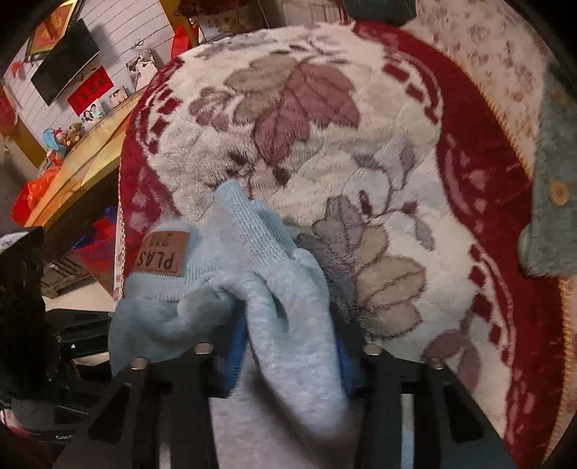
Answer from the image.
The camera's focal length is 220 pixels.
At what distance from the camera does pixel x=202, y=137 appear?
19.5 centimeters
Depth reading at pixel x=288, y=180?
20.8 centimeters
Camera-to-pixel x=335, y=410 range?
6.9 centimeters
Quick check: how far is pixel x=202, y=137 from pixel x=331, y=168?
13.4 centimeters
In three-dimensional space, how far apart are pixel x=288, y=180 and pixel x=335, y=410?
19.1 centimeters
